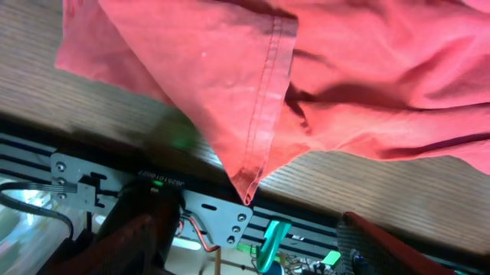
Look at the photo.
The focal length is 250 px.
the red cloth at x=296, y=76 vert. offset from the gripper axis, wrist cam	Up 0.028 m
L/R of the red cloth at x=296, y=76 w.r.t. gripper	Right
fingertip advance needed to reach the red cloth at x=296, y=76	0.135 m
